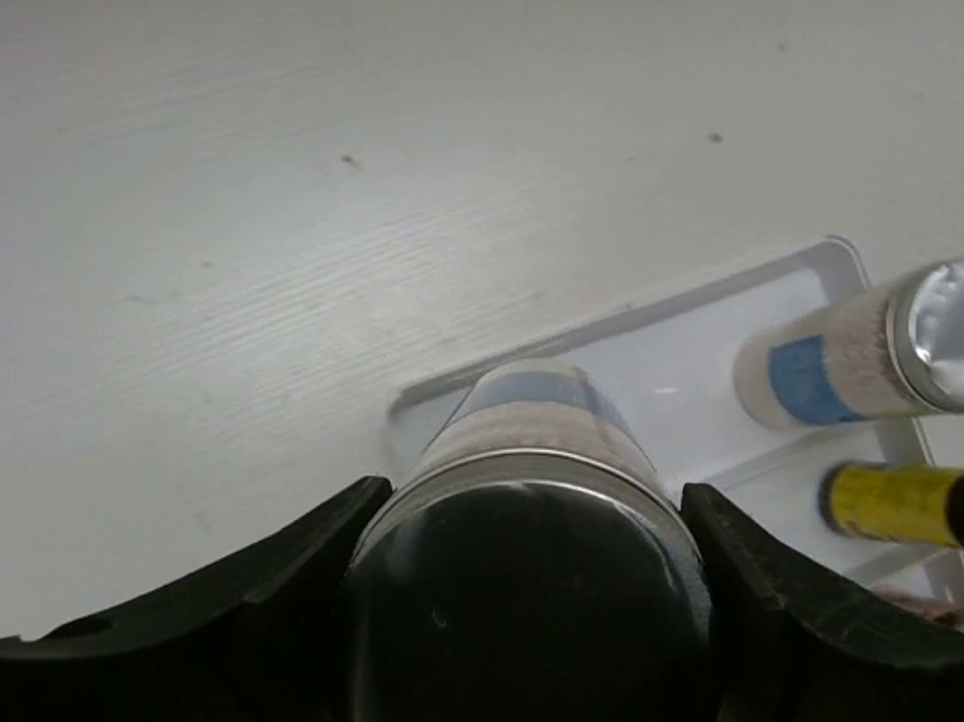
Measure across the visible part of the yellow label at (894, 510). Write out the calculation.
Physical size: about 3.5 cm
Opposite edges: (892, 538), (898, 468)
Size in the image = sqrt((898 - 892)^2 + (538 - 468)^2) = 70 px
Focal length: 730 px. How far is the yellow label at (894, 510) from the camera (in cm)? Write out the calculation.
Distance = focal length * physical size / size in the image = 730 * 3.5 / 70 = 36.5 cm
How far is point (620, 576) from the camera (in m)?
0.096
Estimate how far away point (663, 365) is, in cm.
40.1
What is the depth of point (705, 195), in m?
0.416
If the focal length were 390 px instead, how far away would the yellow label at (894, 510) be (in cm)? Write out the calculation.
Distance = focal length * physical size / size in the image = 390 * 3.5 / 70 = 19.5 cm
